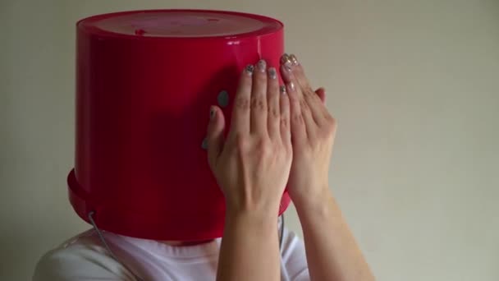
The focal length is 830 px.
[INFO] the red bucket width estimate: 28.0 centimeters
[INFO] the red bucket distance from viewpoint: 97.5 centimeters
